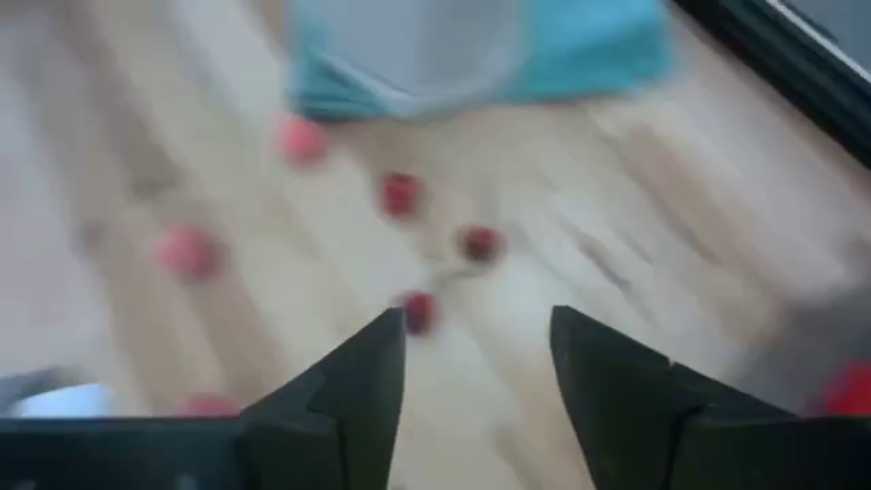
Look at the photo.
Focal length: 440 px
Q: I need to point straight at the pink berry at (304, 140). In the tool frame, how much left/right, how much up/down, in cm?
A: It's 9.2 cm left and 2.3 cm up in the gripper's frame.
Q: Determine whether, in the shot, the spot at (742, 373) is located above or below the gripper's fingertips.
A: The spot at (742, 373) appears below the gripper's fingertips in the shot.
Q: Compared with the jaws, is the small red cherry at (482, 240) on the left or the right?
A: I'd say right.
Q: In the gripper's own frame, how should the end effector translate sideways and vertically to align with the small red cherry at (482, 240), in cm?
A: You'd move 1.3 cm right and 2.3 cm down.
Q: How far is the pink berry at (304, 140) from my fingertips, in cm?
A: Something like 20.0 cm.
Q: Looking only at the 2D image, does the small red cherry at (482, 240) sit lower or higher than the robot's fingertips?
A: In the 2D image, the small red cherry at (482, 240) appears higher than the robot's fingertips.
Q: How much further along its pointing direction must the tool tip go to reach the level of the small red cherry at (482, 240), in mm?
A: 125 mm from the fingertips.
